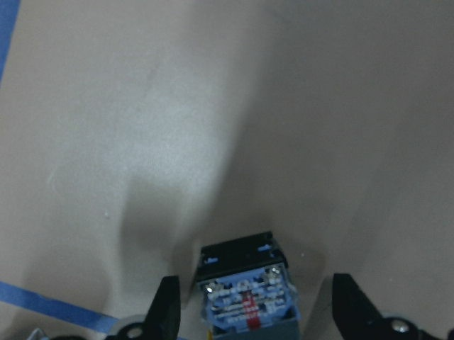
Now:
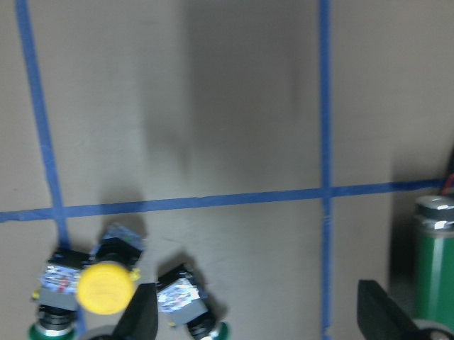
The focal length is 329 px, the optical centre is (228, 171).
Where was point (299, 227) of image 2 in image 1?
out of view
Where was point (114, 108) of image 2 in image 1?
[136, 138]
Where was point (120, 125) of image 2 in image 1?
[133, 171]
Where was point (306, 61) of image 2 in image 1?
out of view
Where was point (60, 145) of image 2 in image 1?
[8, 160]
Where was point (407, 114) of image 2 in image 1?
out of view
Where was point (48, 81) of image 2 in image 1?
[36, 37]
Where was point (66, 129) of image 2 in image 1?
[31, 136]
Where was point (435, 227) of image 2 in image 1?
out of view
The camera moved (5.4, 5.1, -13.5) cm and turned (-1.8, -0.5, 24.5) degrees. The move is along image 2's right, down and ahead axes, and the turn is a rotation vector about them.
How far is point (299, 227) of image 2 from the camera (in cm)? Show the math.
Match in image 1: out of view, so can't triangulate
Depth ≈ 31.6 cm
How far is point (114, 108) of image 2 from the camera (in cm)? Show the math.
Match in image 1: (136, 138)
Lens distortion: small
With the camera's turn undone = (136, 138) rotated by (1.8, 0.5, -24.5) degrees = (131, 168)
Shift in y = 168 - 108 = 60 px
Pixels from centre = 168 - 171 = -3 px
Depth = (focal length * move down - pixels from centre * move ahead) / shift = (329 * 5.1 - (-3) * (-13.5)) / 60 = (1677.9 - 40.5) / 60 = 1637.4 / 60 = 27.3 cm
